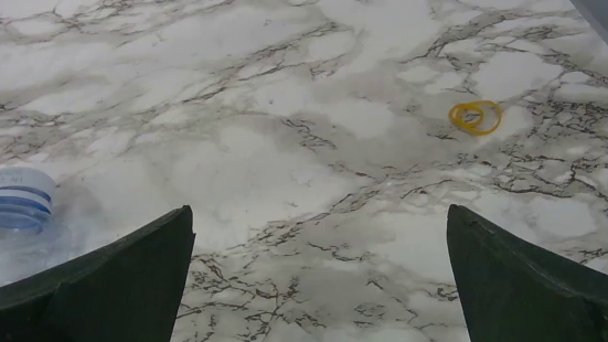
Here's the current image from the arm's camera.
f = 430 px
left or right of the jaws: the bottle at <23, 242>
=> Left, as far as I can tell.
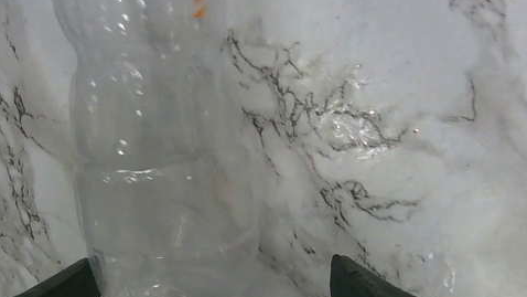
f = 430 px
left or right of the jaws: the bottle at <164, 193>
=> Left, as far as I can tell.
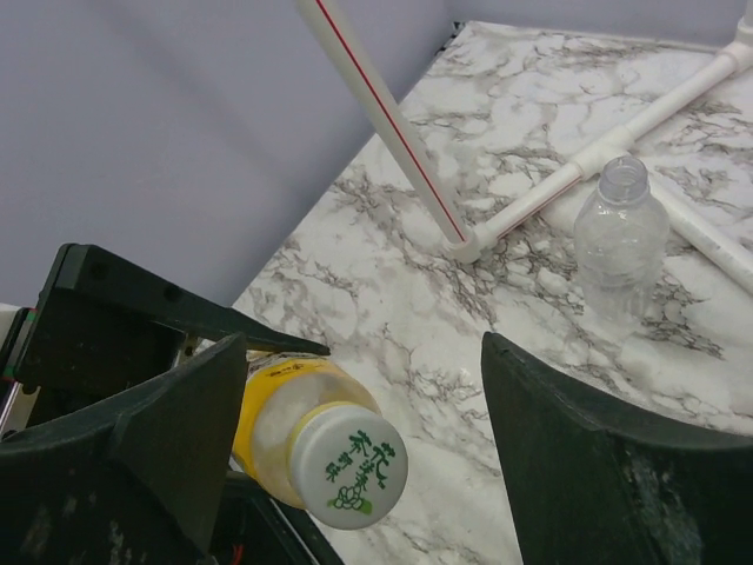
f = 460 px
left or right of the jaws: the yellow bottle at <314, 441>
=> Left, as far as I can tell.
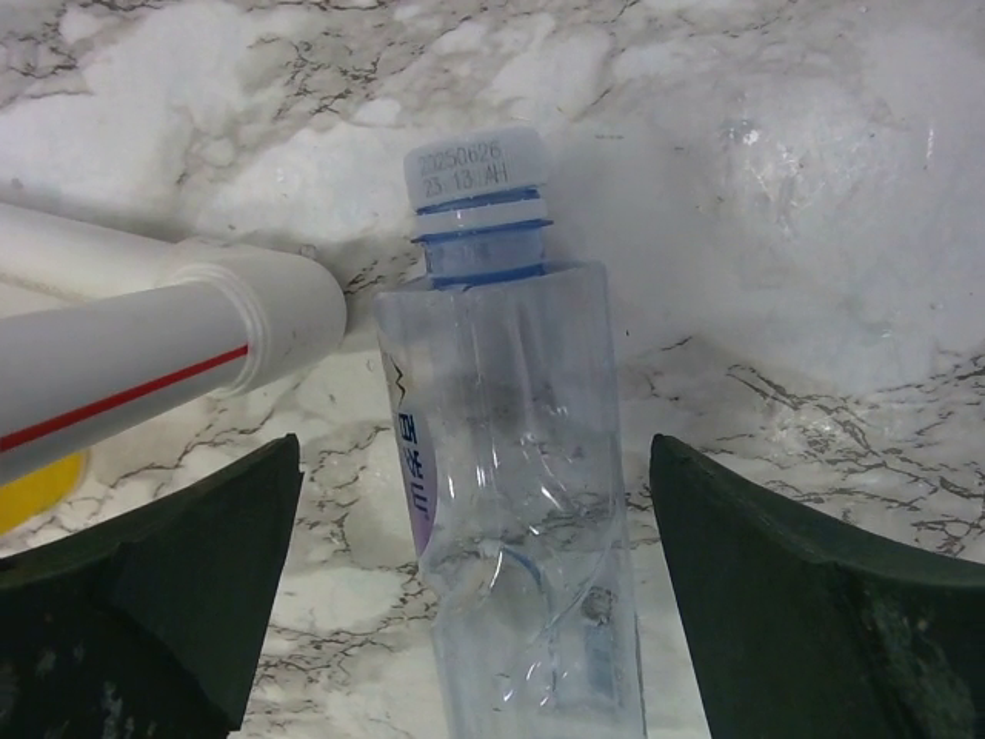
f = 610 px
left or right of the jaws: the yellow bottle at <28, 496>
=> Left, as far as I can tell.
